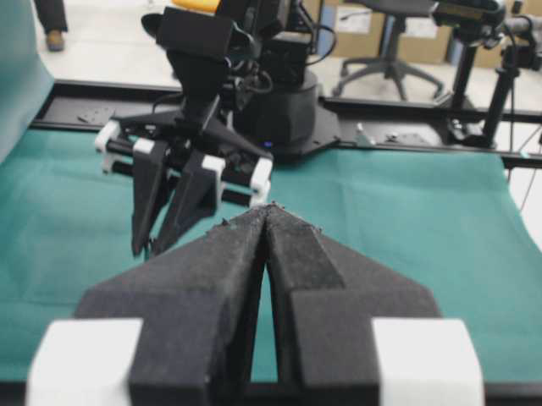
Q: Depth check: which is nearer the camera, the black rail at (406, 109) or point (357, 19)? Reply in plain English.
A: It's the black rail at (406, 109).
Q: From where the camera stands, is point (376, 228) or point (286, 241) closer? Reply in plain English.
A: The nearer one is point (286, 241).
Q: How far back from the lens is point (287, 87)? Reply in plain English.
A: Looks like 0.665 metres.
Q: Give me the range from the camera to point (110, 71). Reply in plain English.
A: 2.671 metres or so.
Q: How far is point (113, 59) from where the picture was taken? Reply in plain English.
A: I'd say 2.797 metres.
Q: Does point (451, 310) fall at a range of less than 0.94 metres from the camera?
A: Yes
